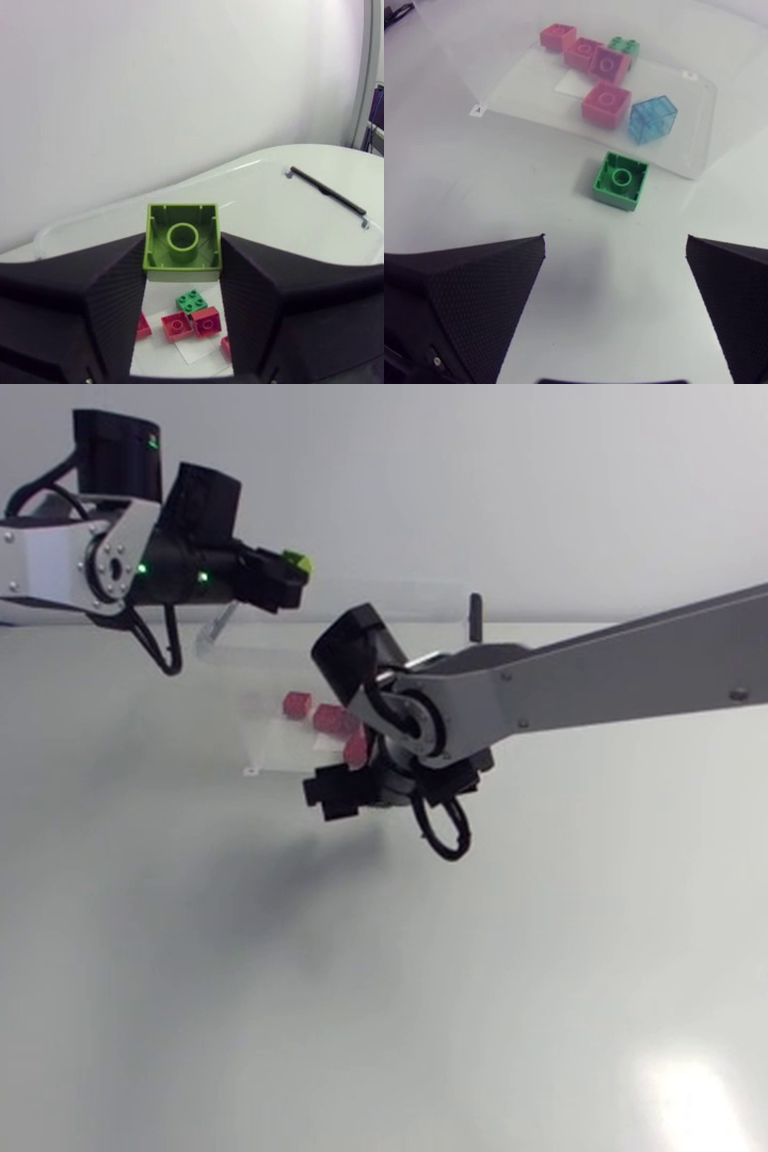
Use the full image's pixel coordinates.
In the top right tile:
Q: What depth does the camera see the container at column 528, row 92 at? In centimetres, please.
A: The container at column 528, row 92 sits about 23.1 centimetres away.
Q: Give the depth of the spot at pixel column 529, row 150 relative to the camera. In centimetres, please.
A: Somewhere near 20.4 centimetres.
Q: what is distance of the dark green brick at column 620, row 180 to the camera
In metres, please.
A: Approximately 0.172 metres.
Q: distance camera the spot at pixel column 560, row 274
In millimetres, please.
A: About 163 millimetres.
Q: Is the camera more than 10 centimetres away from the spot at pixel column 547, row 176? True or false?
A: true
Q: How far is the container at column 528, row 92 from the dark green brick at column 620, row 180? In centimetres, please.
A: About 13.8 centimetres apart.
